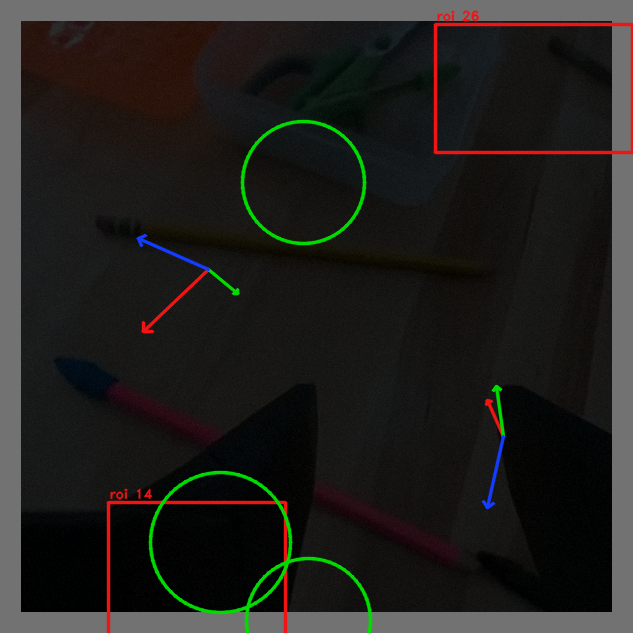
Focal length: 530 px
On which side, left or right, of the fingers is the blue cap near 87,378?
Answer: Left.
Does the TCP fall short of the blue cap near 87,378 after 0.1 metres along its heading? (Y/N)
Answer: N.
